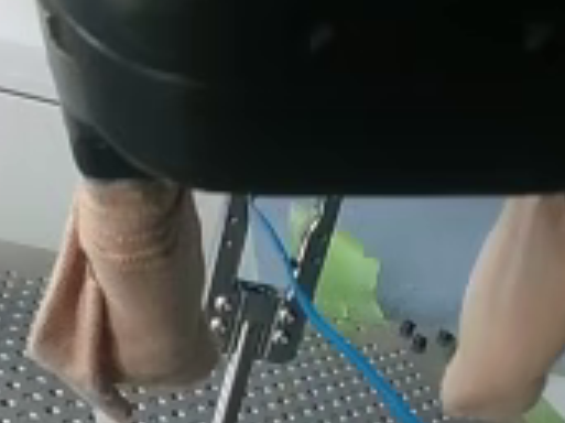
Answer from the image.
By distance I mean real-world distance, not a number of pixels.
Any idea how far point 47,378 is from point 467,232? A rough figure will do. -> 23 inches
Point 14,57: less than 20 inches from camera? Yes or no? -> no
Which one's nearer, point 31,299 or point 219,279? -> point 219,279
Give me the depth of point 467,232. A rough figure will do. -> 39 inches
